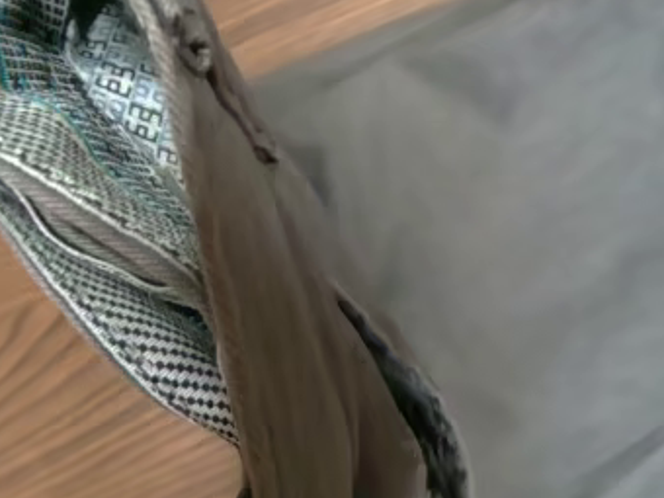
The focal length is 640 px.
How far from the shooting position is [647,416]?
27.4 cm

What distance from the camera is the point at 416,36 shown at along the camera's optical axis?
296 millimetres

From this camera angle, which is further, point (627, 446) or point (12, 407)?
point (12, 407)

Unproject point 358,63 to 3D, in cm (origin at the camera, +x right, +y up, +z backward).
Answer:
(1.2, 8.5, -29.8)

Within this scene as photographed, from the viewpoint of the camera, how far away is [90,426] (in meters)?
0.303

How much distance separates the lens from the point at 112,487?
0.300 meters

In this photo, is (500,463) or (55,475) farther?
(55,475)

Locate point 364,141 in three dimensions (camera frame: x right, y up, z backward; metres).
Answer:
(0.015, 0.049, -0.296)

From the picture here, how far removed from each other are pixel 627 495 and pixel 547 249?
0.112 meters

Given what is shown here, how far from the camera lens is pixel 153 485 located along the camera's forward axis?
0.975 ft

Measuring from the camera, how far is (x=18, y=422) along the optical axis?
30.7 cm

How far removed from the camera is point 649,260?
0.278 metres

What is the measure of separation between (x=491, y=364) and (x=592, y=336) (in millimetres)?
45

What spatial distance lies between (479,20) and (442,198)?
0.082 meters

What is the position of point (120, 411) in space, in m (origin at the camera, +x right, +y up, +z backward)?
(-0.103, -0.079, -0.301)

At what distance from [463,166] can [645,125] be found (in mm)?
79

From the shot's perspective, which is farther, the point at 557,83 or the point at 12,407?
the point at 12,407

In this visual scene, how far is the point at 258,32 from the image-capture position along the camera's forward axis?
30.5 cm

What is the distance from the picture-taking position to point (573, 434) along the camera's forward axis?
277mm

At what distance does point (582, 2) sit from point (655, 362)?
0.527ft

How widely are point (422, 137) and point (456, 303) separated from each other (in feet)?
0.251
